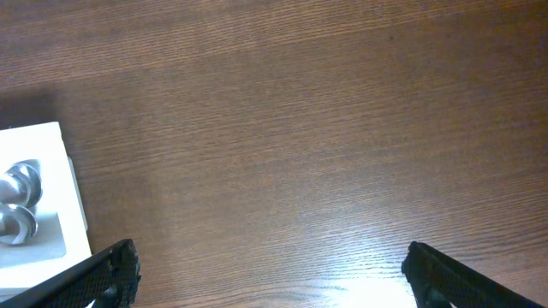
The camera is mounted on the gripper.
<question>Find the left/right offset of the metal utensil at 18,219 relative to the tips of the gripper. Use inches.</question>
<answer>9.0 left</answer>
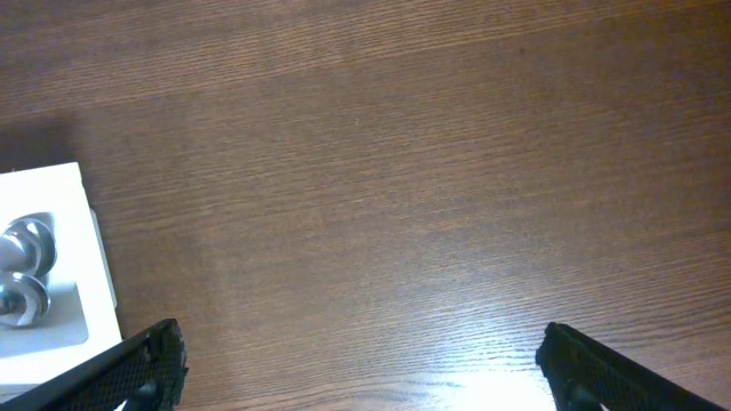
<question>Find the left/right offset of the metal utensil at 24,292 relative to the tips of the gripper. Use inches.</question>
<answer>9.0 left</answer>
